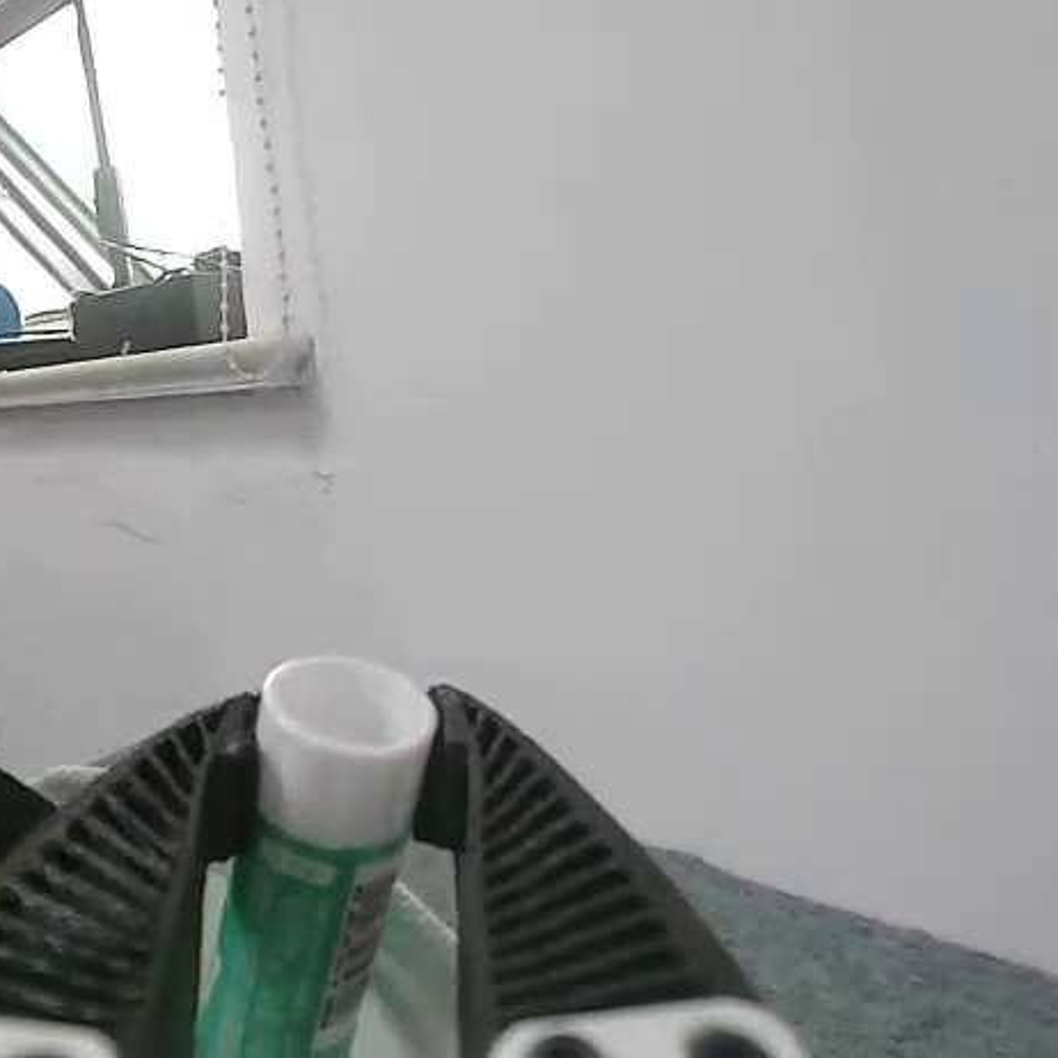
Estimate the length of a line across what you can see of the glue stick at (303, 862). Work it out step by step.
Actual size ≈ 1.8 cm
Edge pixels: (245, 852), (394, 880)
Size in pixels = √((394 - 245)² + (880 - 852)²) = 152 px
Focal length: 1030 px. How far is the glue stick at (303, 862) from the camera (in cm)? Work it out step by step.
Depth = focal length · actual size / size in pixels = 1030 · 1.8 / 152 = 12.2 cm
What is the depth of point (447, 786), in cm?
11.9
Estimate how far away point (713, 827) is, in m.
0.529
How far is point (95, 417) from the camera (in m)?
0.884
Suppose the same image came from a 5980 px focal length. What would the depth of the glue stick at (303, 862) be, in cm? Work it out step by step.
Depth = focal length · actual size / size in pixels = 5980 · 1.8 / 152 = 70.8 cm
